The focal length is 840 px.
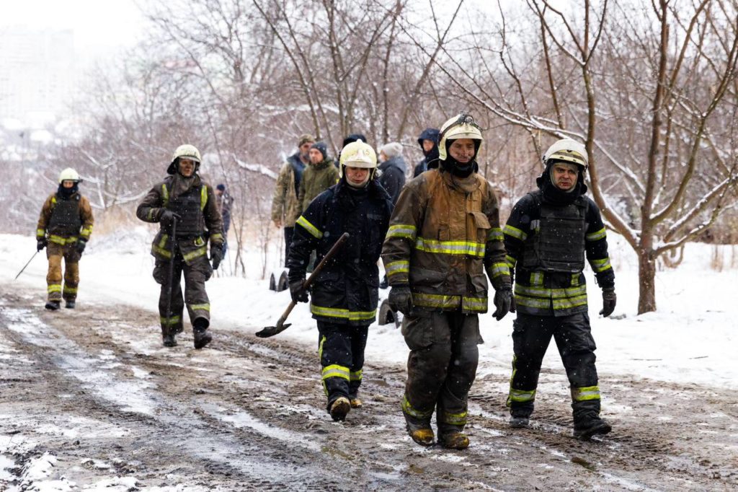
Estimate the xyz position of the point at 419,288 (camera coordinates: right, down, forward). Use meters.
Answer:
(0.30, 0.26, 5.04)

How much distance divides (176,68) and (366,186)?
1882 centimetres

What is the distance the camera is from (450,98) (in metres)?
11.3

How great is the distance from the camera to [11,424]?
17.3 ft

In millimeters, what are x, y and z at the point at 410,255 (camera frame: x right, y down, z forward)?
(252, 59, 5102)

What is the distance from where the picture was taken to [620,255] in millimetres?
15680

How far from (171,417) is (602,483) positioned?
285 centimetres

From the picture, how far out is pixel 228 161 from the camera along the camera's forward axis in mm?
21703

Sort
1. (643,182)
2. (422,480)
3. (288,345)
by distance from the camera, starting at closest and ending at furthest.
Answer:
(422,480) < (288,345) < (643,182)

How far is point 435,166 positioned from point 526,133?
30.5 feet

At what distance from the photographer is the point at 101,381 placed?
6.82m

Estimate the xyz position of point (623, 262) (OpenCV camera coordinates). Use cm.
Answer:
(516, 33, 1703)

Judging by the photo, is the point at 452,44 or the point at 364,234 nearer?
the point at 364,234

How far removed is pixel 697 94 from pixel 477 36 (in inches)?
183

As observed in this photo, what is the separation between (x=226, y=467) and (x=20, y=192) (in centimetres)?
4584

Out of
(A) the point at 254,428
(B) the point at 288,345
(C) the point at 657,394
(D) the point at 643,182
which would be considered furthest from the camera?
(D) the point at 643,182

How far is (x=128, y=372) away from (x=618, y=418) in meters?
4.08

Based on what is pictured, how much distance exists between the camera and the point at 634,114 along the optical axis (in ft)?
38.4

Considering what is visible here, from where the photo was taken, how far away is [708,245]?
1773cm

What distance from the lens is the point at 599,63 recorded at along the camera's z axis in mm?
12117

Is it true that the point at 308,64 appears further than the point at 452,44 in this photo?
Yes

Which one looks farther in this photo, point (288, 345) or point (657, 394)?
point (288, 345)

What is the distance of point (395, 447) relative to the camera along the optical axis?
5020mm
